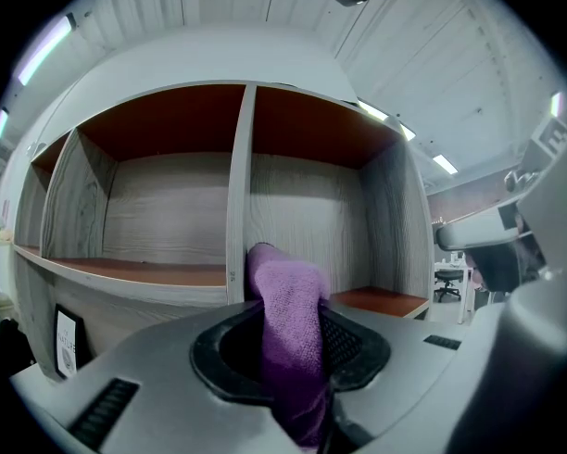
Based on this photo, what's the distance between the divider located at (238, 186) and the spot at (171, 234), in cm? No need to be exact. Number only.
19
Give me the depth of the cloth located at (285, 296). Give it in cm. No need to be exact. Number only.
8
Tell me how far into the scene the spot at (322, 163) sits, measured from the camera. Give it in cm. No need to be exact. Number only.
28
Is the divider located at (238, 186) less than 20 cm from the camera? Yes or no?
Yes
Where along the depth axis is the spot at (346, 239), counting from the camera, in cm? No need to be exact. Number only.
26
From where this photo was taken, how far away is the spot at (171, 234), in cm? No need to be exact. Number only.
20
